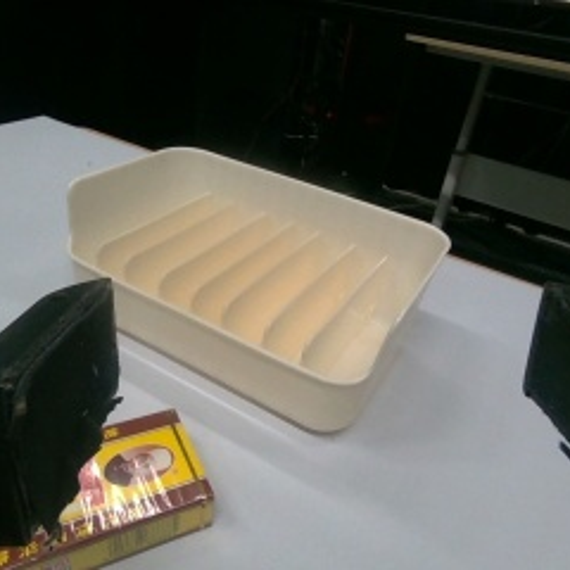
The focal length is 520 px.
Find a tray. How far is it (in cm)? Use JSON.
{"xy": [243, 345], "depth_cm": 28.9}
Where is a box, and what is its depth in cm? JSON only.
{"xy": [129, 483], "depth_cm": 23.6}
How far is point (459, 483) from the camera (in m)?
0.288
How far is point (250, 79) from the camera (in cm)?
164.4
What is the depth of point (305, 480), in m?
0.277
